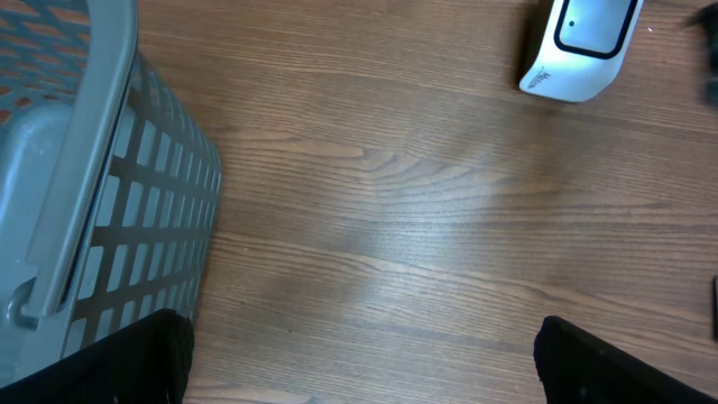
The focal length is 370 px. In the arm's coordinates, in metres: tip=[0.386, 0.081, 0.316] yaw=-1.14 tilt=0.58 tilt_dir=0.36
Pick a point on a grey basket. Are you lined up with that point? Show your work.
Grey basket: pixel (123, 275)
Spot straight below the gripper: (346, 266)
Offset right in the picture: about -0.128 m
Offset up in the picture: about 0.004 m
Picture right, in the arm's axes = (cos(yaw), sin(yaw)) = (cos(-1.14), sin(-1.14)) = (0.418, -0.909)
Picture up, in the arm's axes = (-sin(yaw), cos(yaw)) = (0.909, 0.418)
Move = offset right * picture right + offset up * picture up = -0.128 * (0.418, -0.909) + 0.004 * (0.909, 0.418) = (-0.050, 0.118) m
Goal = tip + move = (0.386, 0.081) + (-0.050, 0.118) = (0.336, 0.199) m
Length of the move = sqrt((-0.050)^2 + 0.118^2) = 0.128 m
Lined up (within 0.02 m)? 0.128 >= 0.02, so no
